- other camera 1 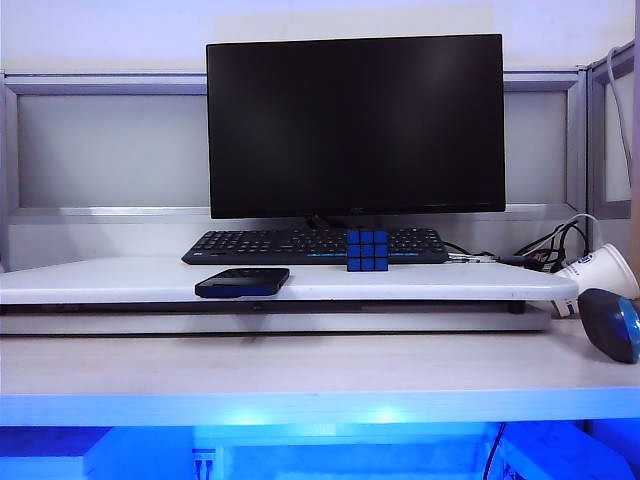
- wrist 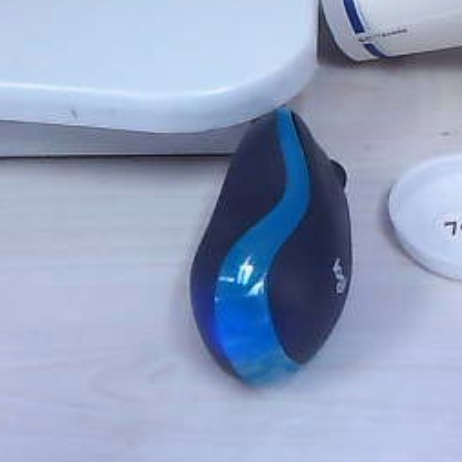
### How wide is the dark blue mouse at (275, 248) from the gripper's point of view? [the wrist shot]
48 mm

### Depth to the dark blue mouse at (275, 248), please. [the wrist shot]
245 mm

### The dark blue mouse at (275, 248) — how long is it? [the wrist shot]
81 mm

